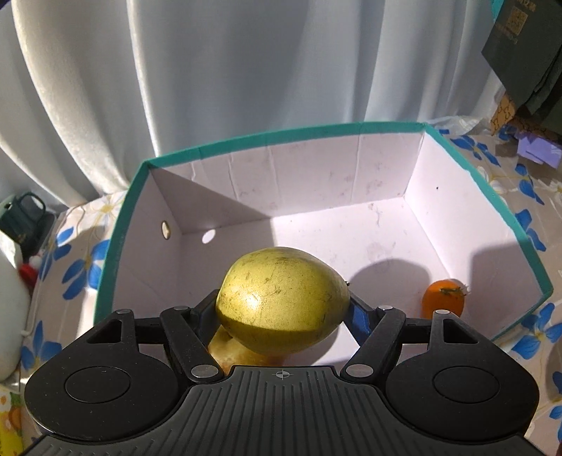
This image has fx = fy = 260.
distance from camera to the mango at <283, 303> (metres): 0.104
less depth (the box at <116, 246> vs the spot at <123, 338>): spot at <123, 338>
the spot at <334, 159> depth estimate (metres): 0.251
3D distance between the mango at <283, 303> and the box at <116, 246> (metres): 0.128
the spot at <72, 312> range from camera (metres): 0.234
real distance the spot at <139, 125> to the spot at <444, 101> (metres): 0.527
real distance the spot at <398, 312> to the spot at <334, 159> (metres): 0.188
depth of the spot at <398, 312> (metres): 0.095
